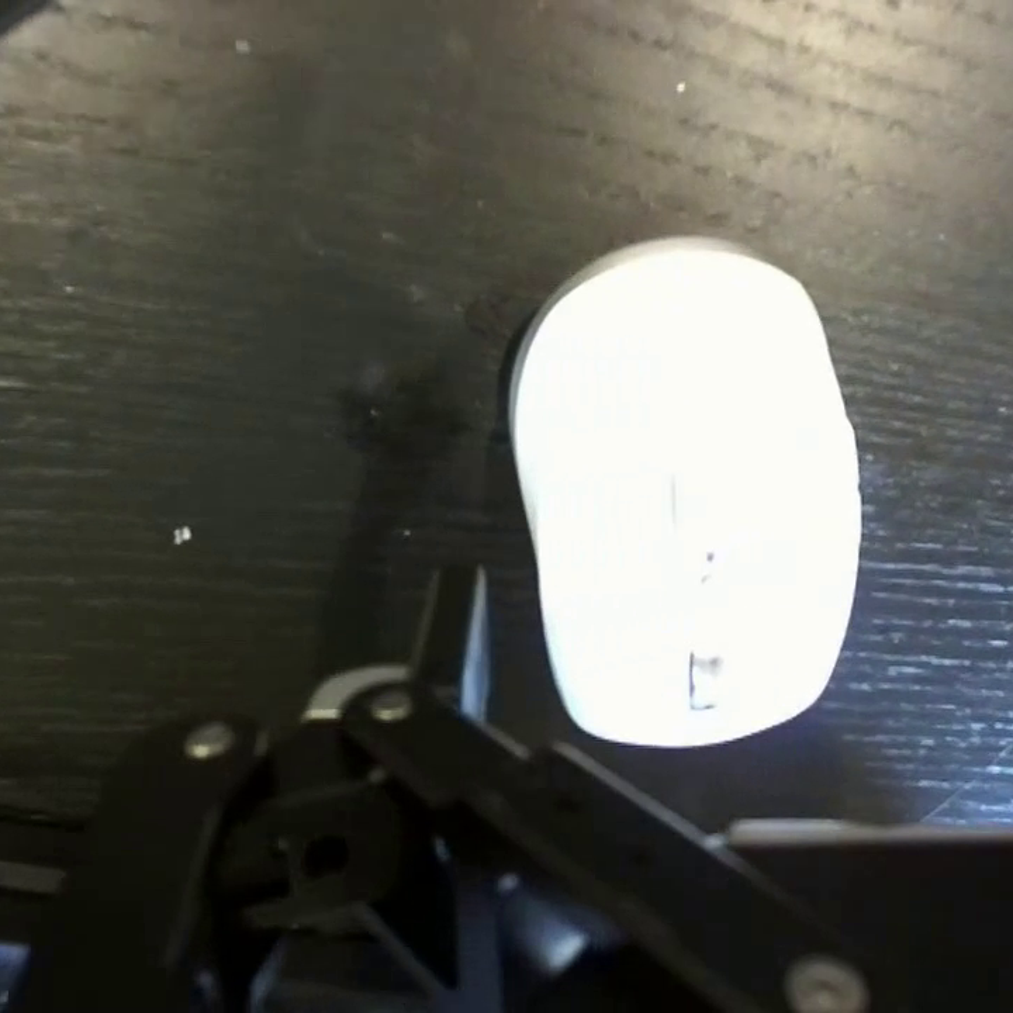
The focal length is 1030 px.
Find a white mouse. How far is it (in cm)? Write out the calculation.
Position in the image: (680, 431)
Edges: (650, 242), (734, 737)
Apparent size = √((734 - 650)² + (737 - 242)²) = 502 px
Real size ≈ 9.5 cm
Distance from the camera = focal length · real size / apparent size = 1030 · 9.5 / 502 = 19.5 cm
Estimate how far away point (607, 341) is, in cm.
18.4
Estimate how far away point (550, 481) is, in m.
0.189
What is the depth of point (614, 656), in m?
0.194
